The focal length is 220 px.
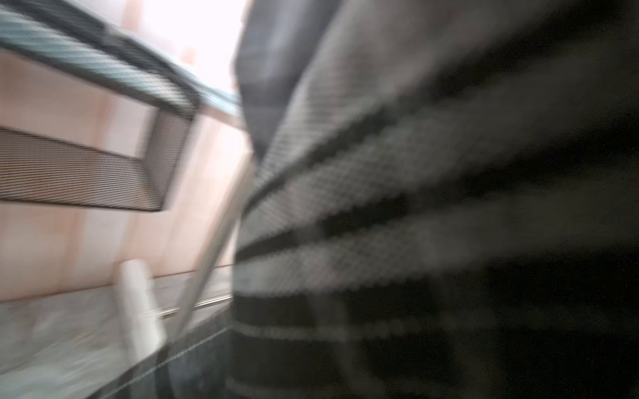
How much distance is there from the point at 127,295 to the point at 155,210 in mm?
221

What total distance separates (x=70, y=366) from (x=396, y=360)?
459mm

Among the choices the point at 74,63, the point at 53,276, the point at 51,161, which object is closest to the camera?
the point at 74,63

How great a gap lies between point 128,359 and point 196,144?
32.5cm

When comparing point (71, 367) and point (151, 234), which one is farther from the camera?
point (151, 234)

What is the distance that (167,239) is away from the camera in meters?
0.438

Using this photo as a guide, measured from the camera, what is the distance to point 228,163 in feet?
1.444

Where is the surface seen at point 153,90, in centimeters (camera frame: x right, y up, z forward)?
(-13.5, 9.0, 18.8)

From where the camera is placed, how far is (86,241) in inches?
13.54

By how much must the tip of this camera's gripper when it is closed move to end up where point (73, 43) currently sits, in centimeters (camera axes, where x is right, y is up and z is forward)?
(-16.5, 15.5, 5.8)

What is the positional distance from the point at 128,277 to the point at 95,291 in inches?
2.34

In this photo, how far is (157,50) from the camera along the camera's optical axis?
0.915 ft

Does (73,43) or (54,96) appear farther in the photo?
(54,96)

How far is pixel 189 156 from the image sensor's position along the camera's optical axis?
0.383 metres

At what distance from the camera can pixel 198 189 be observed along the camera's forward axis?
16.80 inches

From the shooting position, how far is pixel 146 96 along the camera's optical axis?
0.186 meters

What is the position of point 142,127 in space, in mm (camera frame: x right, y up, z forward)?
(-240, 101, 314)

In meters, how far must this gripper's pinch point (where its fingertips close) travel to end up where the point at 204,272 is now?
0.197

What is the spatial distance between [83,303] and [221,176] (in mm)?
289

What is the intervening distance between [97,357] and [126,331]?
0.040m

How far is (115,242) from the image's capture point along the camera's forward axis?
0.374m

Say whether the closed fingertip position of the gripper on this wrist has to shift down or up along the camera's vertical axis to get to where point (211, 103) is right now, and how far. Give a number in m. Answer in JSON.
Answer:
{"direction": "up", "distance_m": 0.186}

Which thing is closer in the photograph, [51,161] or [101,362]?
[51,161]

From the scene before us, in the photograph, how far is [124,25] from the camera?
0.832 ft

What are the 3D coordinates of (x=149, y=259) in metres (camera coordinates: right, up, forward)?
(-0.319, -0.100, 0.434)

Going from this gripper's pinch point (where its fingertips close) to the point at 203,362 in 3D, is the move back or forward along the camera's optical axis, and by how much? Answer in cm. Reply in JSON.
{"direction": "back", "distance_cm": 2.7}

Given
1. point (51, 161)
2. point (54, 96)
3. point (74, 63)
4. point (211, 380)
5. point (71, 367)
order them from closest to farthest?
point (211, 380) < point (74, 63) < point (51, 161) < point (54, 96) < point (71, 367)
